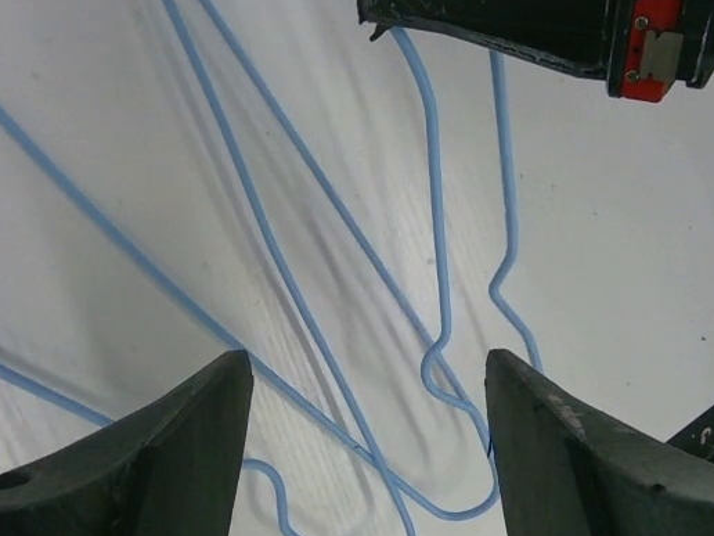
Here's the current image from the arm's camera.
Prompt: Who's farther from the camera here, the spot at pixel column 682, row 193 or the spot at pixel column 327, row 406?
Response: spot at pixel column 682, row 193

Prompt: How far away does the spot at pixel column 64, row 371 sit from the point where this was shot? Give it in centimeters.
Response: 21.0

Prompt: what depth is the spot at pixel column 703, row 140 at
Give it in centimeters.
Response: 36.0

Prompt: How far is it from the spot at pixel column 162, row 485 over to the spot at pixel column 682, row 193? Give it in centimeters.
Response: 35.3

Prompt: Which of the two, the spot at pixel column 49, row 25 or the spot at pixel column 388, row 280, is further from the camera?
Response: spot at pixel column 388, row 280

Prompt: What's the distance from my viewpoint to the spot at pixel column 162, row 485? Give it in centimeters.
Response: 8.6

